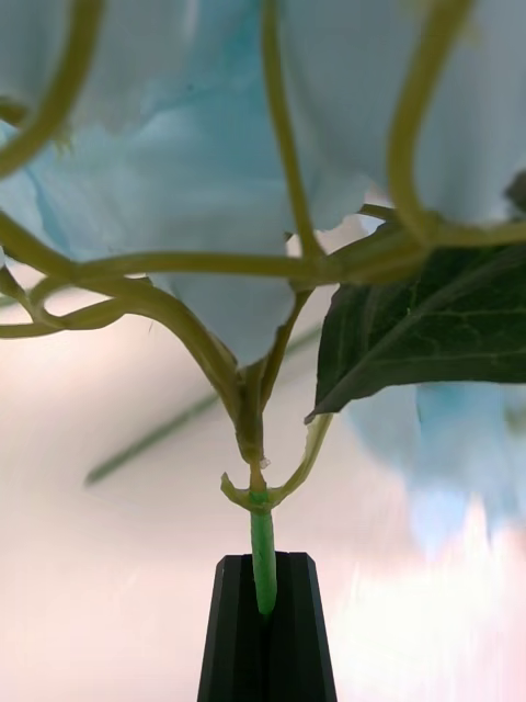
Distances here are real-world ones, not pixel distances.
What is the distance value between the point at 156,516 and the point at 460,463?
164 mm

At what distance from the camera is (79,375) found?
253 mm

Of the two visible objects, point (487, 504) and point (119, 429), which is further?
point (119, 429)

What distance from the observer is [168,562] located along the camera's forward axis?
0.237 metres

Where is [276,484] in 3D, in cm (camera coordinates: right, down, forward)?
(1.0, 7.0, 22.9)

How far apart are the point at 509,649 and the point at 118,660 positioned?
0.204 m

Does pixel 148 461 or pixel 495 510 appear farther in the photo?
pixel 148 461

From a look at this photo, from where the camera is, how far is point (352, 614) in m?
0.218

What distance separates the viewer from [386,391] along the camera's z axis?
0.220 meters

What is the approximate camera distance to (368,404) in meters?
0.222

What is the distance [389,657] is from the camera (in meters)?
0.214

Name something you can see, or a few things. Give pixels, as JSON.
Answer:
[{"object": "blue flower stem", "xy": [261, 554]}]

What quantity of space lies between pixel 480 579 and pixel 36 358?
0.270m

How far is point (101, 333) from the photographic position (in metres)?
0.252

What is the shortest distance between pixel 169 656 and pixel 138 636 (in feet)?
0.066

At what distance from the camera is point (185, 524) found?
0.237 meters

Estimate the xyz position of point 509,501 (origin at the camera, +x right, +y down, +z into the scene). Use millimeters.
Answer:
(122, 73, 208)
